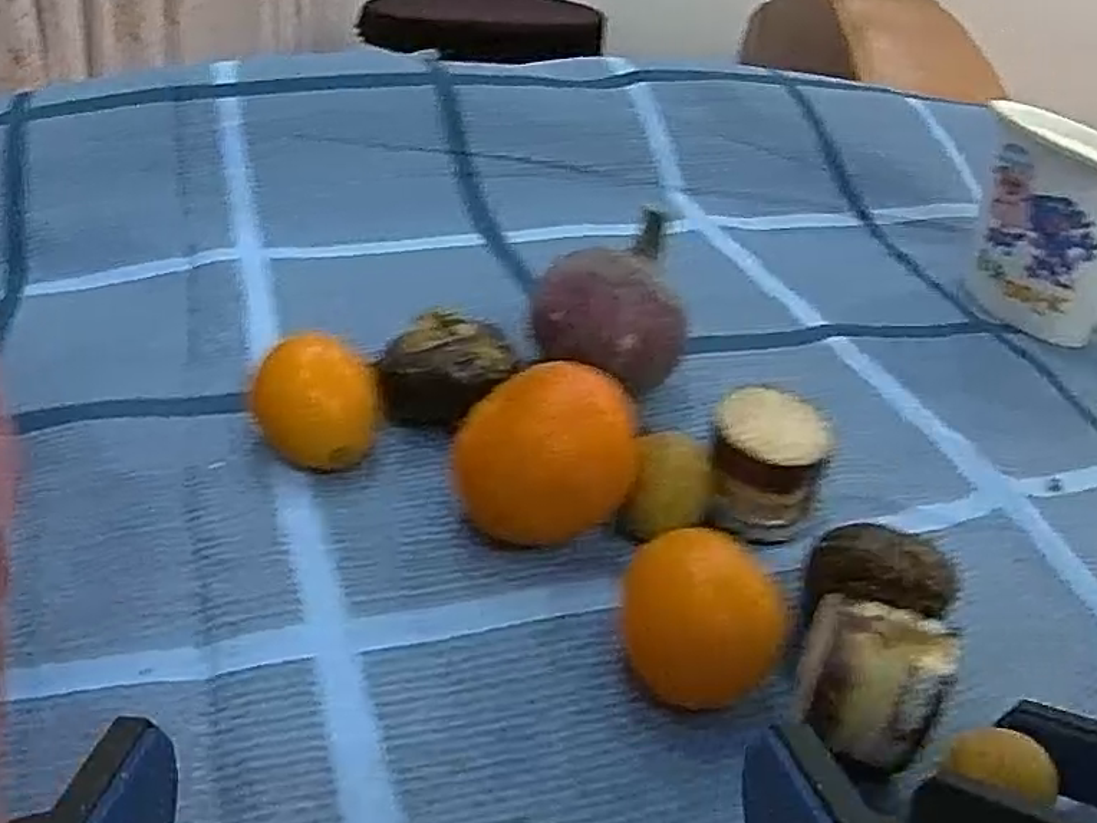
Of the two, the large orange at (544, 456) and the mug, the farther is the mug.
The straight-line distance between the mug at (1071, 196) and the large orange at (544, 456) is 29.4 cm.
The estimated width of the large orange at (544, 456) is 4.8 cm.
